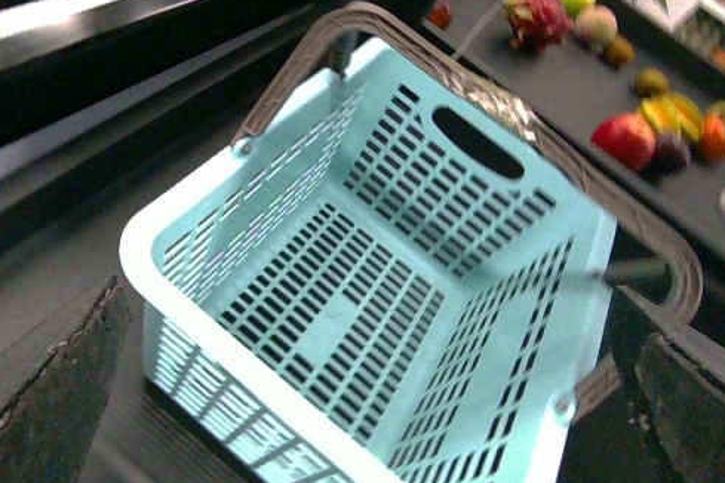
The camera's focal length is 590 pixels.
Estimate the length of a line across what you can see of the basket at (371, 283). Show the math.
Actual span ≈ 27.8 cm
Edges: (220, 152), (559, 458)
Span in pixels = √((559 - 220)² + (458 - 152)²) = 457 px
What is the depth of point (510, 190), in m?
0.583
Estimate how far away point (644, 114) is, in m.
1.094
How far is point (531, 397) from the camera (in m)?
0.419
